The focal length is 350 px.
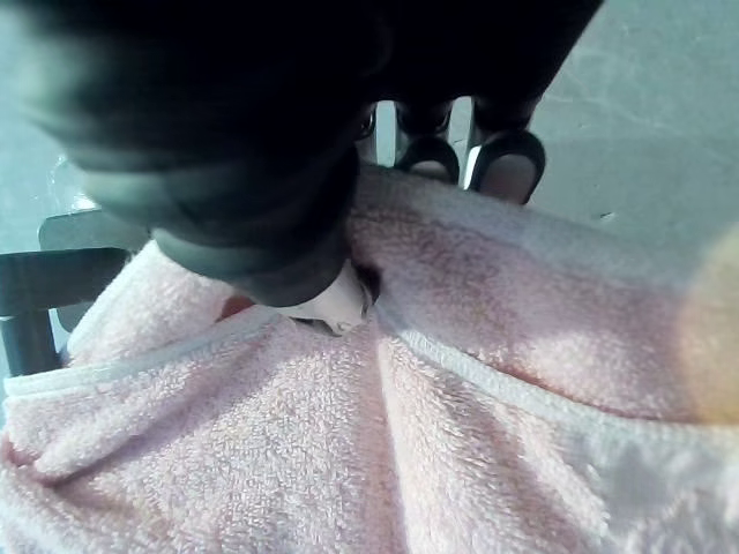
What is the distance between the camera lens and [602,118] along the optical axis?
0.167m

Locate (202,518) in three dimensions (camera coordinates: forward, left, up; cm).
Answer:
(10.0, 4.5, -6.6)

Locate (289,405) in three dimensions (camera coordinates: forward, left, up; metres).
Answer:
(0.101, 0.020, -0.034)

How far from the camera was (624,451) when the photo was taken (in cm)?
12.0

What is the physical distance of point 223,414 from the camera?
102 millimetres

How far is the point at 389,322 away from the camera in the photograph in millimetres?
104

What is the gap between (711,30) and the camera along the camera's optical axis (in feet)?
0.525

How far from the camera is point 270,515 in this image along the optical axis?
9.8 cm

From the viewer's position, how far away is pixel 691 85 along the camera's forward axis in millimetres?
163

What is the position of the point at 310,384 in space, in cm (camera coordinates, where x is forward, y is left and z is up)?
(10.1, 1.4, -2.8)

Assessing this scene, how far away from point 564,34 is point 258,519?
14.3cm

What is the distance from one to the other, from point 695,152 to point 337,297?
0.642 feet

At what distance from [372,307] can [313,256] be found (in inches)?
1.33

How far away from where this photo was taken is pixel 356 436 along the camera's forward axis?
3.89 inches

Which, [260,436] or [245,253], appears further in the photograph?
[260,436]

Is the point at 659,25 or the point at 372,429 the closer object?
the point at 372,429

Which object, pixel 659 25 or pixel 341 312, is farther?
pixel 659 25

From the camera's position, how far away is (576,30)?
7.9 centimetres

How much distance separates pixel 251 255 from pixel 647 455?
0.150m

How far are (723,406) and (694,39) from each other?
17.0cm

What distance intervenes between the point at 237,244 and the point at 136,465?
83 millimetres

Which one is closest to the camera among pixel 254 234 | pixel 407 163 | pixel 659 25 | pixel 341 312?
pixel 254 234

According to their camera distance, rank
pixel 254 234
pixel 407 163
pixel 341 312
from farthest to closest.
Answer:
1. pixel 407 163
2. pixel 341 312
3. pixel 254 234
